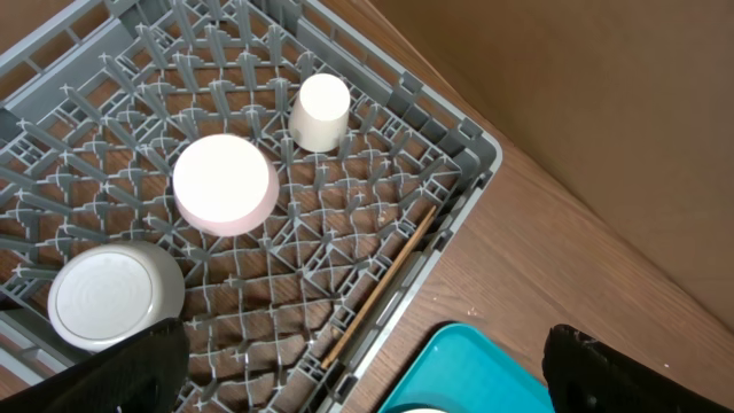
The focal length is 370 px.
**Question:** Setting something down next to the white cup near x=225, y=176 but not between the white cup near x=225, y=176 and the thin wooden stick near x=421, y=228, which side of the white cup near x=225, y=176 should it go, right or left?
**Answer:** left

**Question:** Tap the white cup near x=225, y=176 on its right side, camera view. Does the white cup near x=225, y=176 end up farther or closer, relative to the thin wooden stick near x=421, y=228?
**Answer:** farther

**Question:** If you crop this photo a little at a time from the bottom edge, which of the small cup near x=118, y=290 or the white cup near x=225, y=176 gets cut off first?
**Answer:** the small cup

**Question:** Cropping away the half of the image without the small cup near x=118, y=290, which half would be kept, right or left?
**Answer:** left

